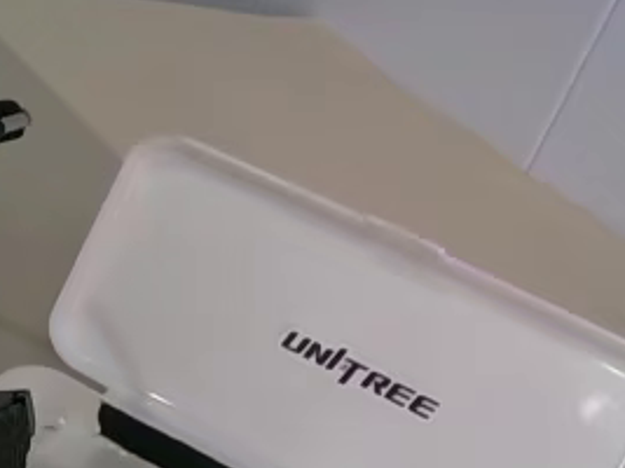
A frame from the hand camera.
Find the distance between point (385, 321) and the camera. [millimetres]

272 mm

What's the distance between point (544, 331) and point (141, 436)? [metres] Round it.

0.13 m

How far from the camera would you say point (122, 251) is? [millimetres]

284 mm

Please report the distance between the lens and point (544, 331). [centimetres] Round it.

26 cm

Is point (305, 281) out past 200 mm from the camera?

yes

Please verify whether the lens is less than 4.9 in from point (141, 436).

no

